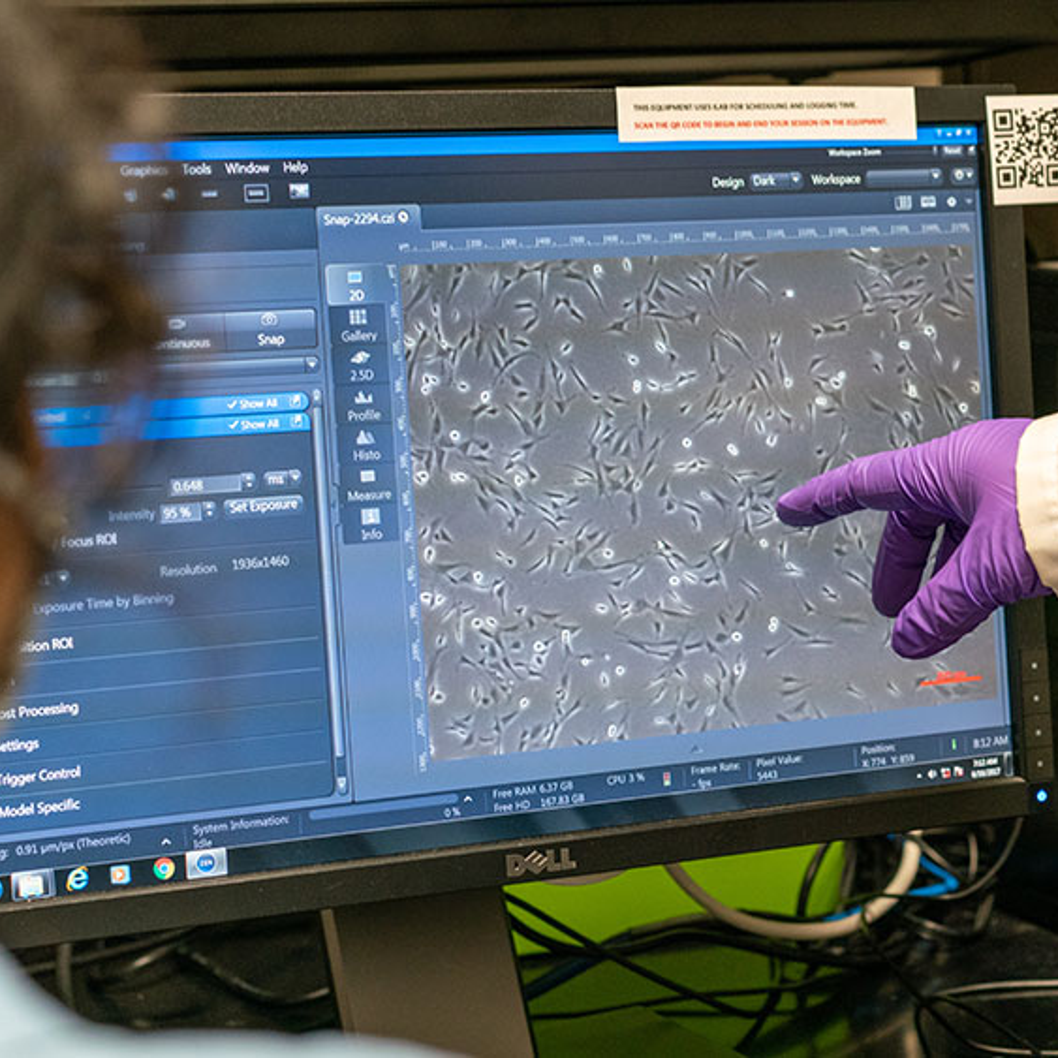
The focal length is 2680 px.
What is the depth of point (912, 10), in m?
1.290
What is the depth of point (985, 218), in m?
1.182
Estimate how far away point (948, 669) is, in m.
1.181
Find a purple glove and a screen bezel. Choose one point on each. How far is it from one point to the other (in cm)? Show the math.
Purple glove: pixel (921, 513), depth ≈ 115.9 cm
Screen bezel: pixel (602, 839), depth ≈ 112.6 cm
Gap across the image ≈ 19.3 cm
Depth gap = 115.9 - 112.6 = 3.3 cm
Total distance = sqrt(gap across the image^2 + depth gap^2) = sqrt(19.3^2 + 3.3^2) = 19.6 cm
